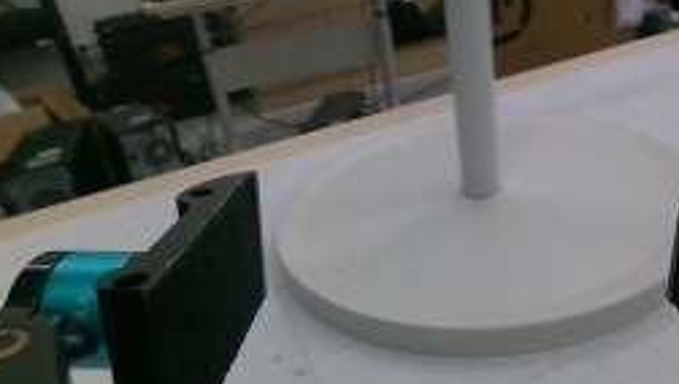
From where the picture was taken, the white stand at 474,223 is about 26 centimetres away.
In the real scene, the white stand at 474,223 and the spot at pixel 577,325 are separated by 8 centimetres, point to point.
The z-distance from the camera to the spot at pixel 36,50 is 274 centimetres.
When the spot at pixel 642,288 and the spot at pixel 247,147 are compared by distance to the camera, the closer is the spot at pixel 642,288.
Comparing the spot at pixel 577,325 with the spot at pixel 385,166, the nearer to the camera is the spot at pixel 577,325.
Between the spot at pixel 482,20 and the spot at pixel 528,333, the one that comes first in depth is the spot at pixel 528,333.
